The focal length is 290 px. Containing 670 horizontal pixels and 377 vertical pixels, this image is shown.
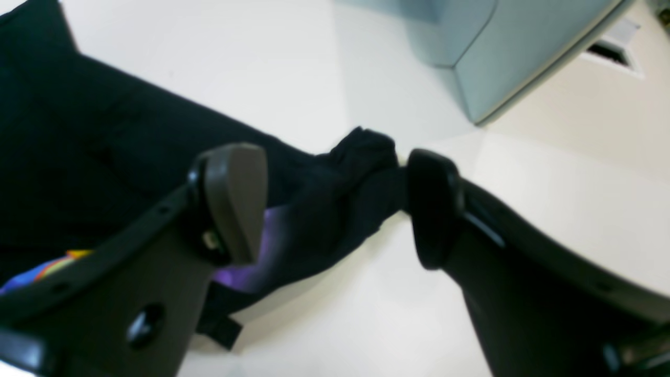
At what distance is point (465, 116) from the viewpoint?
39.0cm

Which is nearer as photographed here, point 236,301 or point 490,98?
point 236,301

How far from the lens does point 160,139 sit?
275 millimetres

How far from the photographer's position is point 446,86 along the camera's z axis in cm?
40.4

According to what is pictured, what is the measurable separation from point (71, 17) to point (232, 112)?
0.204m

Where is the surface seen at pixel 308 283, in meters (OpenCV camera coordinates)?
(-0.025, 0.085, 0.259)

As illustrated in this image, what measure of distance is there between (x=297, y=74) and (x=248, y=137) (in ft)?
0.362

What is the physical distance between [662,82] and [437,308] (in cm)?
72.6

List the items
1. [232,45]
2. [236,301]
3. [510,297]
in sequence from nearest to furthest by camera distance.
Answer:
[510,297], [236,301], [232,45]

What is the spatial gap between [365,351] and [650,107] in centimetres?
69.0

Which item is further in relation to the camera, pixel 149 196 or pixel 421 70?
pixel 421 70

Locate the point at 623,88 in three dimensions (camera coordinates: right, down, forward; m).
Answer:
(0.533, -0.186, 0.523)

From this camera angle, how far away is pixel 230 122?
0.984 ft

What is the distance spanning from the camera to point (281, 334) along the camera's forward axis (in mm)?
239

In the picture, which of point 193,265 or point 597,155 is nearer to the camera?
point 193,265

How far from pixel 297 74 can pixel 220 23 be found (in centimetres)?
11.6

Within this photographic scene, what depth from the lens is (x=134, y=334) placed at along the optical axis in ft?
0.207

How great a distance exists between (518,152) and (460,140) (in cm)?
8.9

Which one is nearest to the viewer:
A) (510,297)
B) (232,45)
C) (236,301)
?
(510,297)

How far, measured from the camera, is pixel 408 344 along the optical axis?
25.9 centimetres

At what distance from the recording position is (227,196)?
0.264 feet

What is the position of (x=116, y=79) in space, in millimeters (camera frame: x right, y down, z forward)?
(-220, -110, 286)

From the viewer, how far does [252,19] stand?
368 mm
